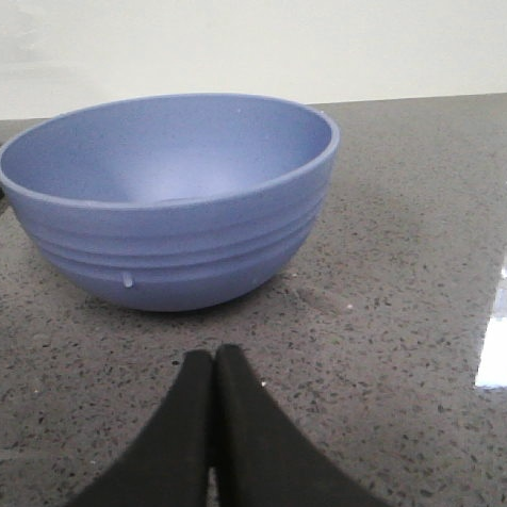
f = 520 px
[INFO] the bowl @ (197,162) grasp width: 12.0 centimeters
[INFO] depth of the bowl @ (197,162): 30.6 centimeters
